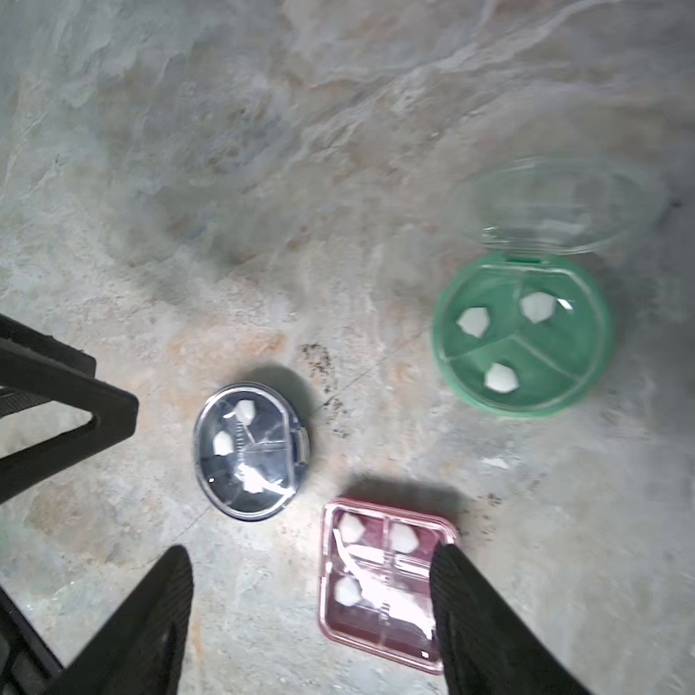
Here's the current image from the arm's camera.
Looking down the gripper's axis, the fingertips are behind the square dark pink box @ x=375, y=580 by 2.5 inches.
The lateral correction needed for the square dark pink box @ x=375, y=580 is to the right.
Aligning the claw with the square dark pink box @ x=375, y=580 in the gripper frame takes 1.5 inches to the right and 3.9 inches down.
